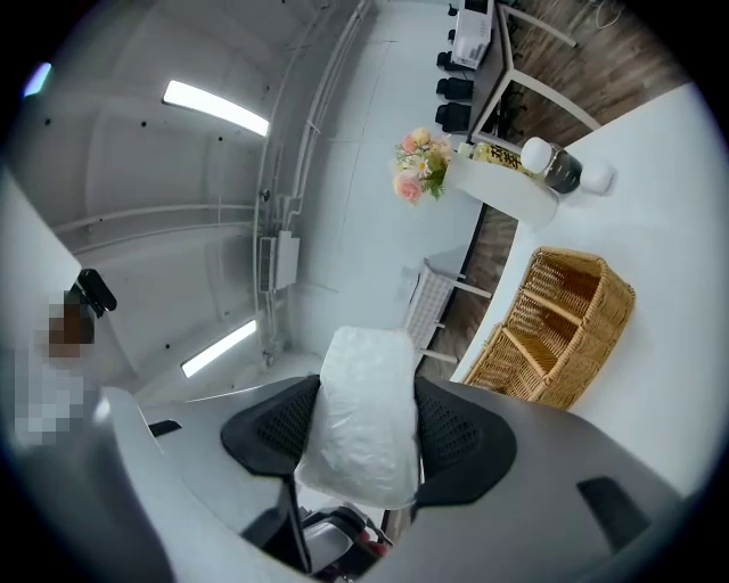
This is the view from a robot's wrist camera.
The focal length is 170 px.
Question: What is the distance between the camera and pixel (327, 279)? (Unit: feet) Format: JSON
Answer: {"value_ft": 10.1}

Question: Farther one, pixel (458, 286) or pixel (232, 304)? Format: JSON
Answer: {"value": "pixel (232, 304)"}

Question: Can you tell how far pixel (316, 162) is from the camera? (Unit: feet) Format: JSON
Answer: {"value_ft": 7.9}

Question: Find the depth of pixel (228, 183). (Unit: feet) Format: JSON
Answer: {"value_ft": 5.7}

Question: What is the true 3D distance from pixel (354, 169) to pixel (232, 304)? (Unit: feet) Format: JSON
Answer: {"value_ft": 9.4}

